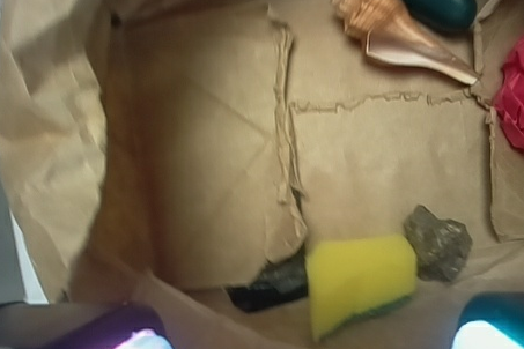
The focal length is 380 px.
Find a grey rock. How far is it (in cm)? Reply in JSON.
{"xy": [441, 243], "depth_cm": 17.9}
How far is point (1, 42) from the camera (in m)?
0.103
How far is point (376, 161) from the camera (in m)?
0.206
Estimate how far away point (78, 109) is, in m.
0.112
